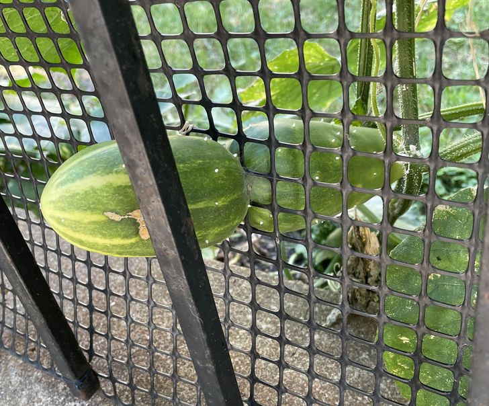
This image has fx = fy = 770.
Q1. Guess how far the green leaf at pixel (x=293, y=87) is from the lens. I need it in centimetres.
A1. About 52.2 cm.

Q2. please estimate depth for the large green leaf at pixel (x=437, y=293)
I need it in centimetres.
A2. About 40.7 cm from the camera.

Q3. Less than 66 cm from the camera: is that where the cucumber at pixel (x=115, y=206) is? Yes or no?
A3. yes

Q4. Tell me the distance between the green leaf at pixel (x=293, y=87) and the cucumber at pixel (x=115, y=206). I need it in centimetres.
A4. I get 19.0 cm.

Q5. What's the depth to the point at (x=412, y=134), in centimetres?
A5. It's 40.6 cm away.

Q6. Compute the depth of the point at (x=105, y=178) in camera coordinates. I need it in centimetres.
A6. The camera is 38.0 cm from the point at (x=105, y=178).

